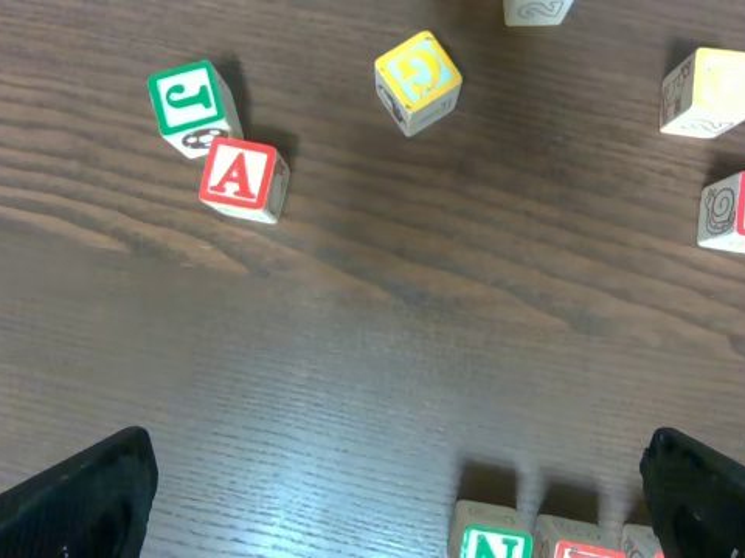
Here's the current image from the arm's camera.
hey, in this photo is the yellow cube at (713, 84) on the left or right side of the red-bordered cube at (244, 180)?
right

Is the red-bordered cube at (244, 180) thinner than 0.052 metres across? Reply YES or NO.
YES

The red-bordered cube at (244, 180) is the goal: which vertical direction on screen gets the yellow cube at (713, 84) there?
down

